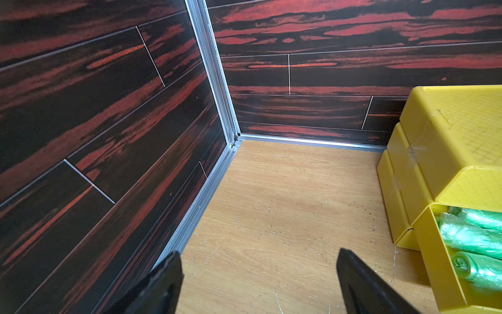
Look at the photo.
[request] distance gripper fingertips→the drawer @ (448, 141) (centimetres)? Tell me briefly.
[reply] Around 30.5 centimeters to the drawer @ (448, 141).
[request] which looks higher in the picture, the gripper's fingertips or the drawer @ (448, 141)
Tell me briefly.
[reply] The drawer @ (448, 141) is higher in the picture.
